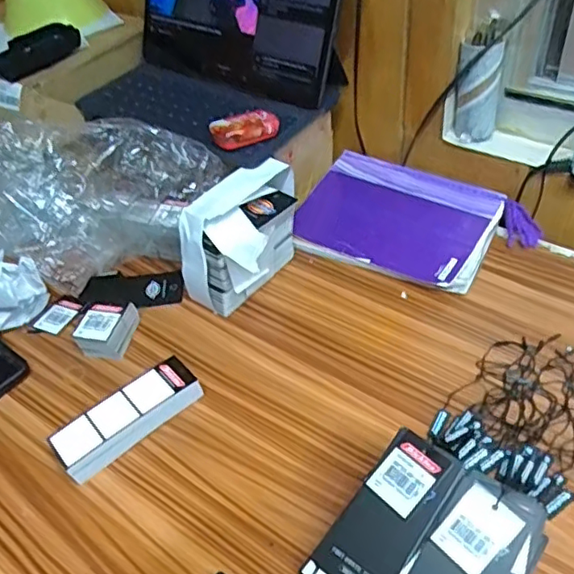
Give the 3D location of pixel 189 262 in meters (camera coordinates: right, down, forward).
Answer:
(-0.092, -0.023, 0.564)

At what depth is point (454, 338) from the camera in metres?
0.54

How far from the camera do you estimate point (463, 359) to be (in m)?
0.52

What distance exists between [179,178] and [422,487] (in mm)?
357

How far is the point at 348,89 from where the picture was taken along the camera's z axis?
683mm

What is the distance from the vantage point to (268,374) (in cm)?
53.2

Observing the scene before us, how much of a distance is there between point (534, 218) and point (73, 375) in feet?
1.61

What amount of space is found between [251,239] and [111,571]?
0.28 m

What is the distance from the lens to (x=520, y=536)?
1.208 feet

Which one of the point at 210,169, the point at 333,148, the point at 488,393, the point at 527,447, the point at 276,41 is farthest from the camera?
the point at 333,148

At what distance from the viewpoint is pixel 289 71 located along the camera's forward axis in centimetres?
65.0

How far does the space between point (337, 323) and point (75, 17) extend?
55.1 cm

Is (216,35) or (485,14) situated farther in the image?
(216,35)

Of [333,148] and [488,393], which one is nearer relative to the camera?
[488,393]

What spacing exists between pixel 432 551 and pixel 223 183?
36.2 cm

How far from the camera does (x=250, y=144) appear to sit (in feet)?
1.97

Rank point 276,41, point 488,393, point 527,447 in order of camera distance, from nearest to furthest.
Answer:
point 527,447, point 488,393, point 276,41

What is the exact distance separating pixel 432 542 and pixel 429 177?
0.43 meters

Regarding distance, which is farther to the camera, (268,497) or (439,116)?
(439,116)

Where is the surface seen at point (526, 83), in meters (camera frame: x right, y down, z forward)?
(0.254, -0.215, 0.629)

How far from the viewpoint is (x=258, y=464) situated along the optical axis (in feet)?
1.54

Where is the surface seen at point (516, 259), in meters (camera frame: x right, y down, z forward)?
(0.238, -0.029, 0.617)

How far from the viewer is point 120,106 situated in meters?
0.69
